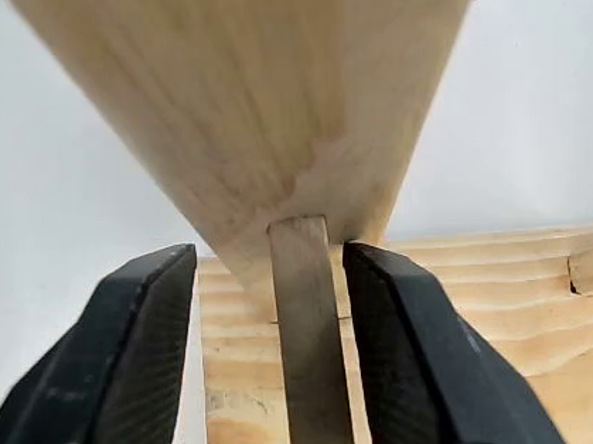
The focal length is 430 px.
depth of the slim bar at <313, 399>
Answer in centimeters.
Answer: I'd say 8 cm.
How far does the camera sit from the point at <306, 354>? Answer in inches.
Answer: Roughly 3 in.
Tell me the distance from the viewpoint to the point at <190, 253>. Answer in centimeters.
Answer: Somewhere near 9 cm.
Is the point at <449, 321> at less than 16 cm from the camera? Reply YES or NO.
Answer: YES
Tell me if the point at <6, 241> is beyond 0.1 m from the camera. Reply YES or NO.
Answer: YES
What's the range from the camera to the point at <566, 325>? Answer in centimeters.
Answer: Looks like 19 cm.
